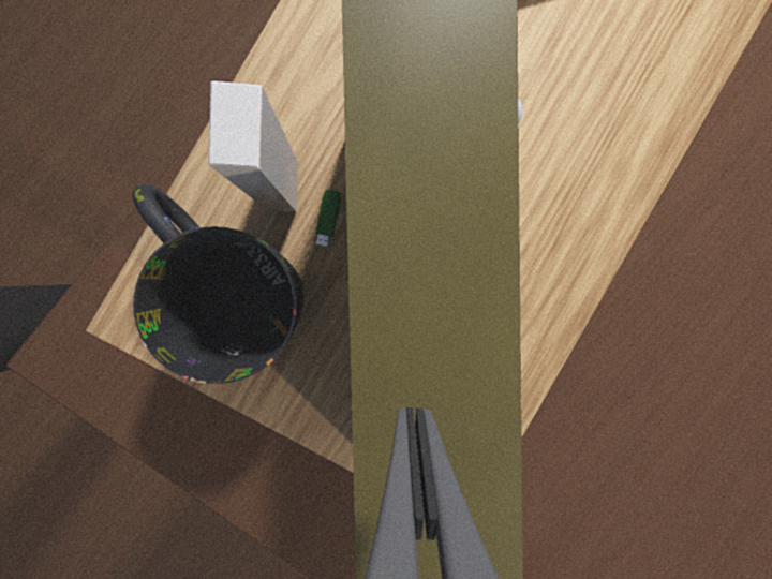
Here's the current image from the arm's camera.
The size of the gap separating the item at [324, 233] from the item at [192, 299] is 21mm.
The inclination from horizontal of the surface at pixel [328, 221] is 1 degree.
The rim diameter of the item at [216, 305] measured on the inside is 73mm.
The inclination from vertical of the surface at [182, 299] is 4 degrees.
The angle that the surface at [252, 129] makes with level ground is 2 degrees.
